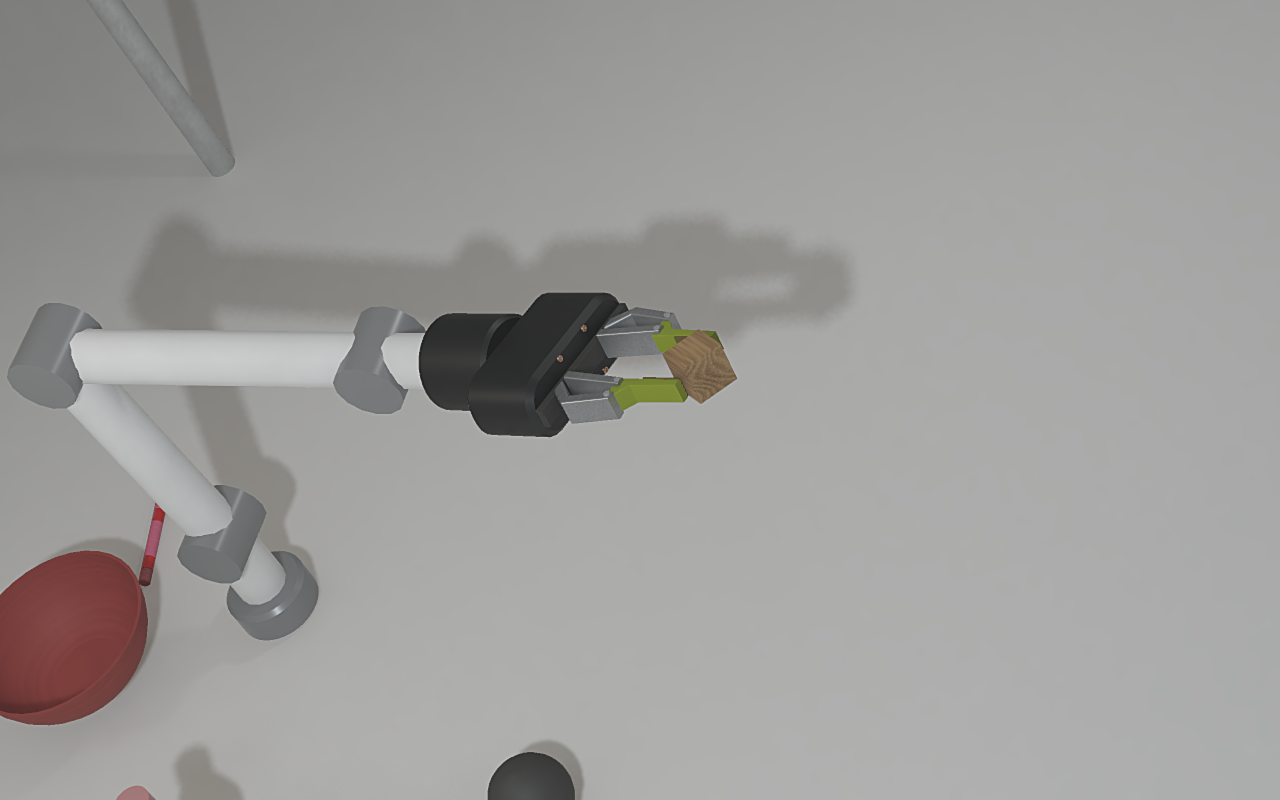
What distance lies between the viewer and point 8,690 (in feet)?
8.160

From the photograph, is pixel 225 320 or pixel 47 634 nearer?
pixel 47 634

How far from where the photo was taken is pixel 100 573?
8.237 feet

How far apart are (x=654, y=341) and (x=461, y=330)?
152 mm

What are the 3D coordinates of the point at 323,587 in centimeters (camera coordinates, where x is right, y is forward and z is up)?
(-27.0, 245.9, -16.0)

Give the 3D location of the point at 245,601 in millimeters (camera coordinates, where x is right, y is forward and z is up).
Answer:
(-332, 2432, -170)

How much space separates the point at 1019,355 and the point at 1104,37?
13.84 inches

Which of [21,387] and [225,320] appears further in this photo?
[225,320]

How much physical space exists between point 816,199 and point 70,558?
721 millimetres

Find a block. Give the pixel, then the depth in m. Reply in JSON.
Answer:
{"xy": [700, 365], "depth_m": 1.981}

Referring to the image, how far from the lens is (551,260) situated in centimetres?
260.5

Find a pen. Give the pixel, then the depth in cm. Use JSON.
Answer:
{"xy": [151, 546], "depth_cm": 255.7}

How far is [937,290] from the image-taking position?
7.878 ft

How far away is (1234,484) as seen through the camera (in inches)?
85.16

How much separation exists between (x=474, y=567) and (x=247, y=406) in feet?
1.140

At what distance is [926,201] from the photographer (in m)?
2.470

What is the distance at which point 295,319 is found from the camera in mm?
2688

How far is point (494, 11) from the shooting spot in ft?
9.391

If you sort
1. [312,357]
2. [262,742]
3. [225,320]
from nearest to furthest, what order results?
[312,357]
[262,742]
[225,320]
